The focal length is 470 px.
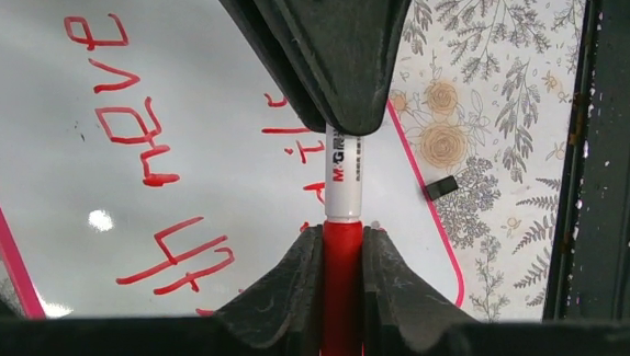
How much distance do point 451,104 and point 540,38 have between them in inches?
3.87

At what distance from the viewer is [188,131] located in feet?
0.894

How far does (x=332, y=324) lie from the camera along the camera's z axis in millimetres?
123

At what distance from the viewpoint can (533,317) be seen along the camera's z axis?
0.401 m

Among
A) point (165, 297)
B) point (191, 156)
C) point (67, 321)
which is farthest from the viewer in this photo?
point (191, 156)

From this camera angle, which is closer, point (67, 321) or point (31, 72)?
point (67, 321)

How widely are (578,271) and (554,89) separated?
6.37 inches

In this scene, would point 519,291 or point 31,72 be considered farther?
point 519,291

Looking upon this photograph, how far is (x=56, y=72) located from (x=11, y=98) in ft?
0.079

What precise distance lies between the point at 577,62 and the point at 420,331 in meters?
0.412

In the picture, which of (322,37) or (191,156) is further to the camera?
(191,156)

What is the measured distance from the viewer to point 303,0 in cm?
10.5

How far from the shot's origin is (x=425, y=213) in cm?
37.7

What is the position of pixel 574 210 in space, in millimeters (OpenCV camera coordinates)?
(229, 29, 395)

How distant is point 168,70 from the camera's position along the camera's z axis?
276 mm

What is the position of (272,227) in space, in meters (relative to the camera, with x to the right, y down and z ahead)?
(-0.025, 0.030, 0.288)

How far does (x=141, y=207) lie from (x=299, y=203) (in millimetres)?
97

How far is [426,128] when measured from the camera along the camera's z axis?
411mm

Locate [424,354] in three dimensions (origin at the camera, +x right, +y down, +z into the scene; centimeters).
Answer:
(1.0, 1.6, 4.3)

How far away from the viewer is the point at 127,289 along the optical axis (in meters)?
0.230

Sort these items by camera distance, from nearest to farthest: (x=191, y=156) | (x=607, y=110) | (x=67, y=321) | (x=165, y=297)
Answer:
(x=67, y=321), (x=165, y=297), (x=191, y=156), (x=607, y=110)

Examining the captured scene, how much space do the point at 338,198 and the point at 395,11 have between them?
0.049 m

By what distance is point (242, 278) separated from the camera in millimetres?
266
